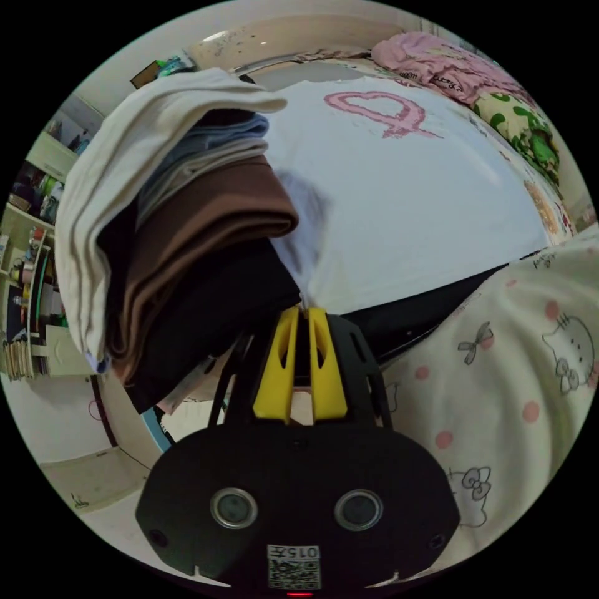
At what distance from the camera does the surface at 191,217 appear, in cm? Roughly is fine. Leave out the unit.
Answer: 10
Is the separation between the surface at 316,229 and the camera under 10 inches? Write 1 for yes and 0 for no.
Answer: 1
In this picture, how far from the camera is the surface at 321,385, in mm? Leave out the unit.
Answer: 71
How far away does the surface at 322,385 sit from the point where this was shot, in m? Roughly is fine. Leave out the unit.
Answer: 0.07
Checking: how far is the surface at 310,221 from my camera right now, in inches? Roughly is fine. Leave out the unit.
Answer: 8
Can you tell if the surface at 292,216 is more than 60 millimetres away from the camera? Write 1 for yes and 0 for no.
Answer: 1
